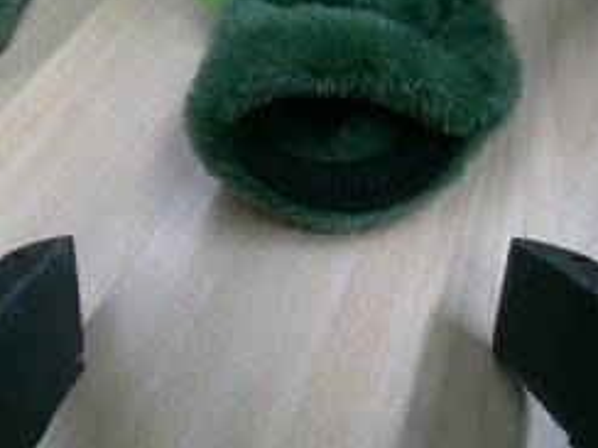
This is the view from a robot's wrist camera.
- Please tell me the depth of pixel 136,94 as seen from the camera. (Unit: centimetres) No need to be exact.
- Looks like 13 cm.
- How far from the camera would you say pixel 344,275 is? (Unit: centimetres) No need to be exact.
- Roughly 11 cm from the viewpoint.
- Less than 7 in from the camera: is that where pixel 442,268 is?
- yes
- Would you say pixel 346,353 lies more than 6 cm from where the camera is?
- yes
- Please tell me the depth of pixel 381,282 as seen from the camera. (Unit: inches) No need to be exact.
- Pixel 381,282 sits about 4 in away.
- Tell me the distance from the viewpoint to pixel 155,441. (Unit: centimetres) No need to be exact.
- 9 cm or so.
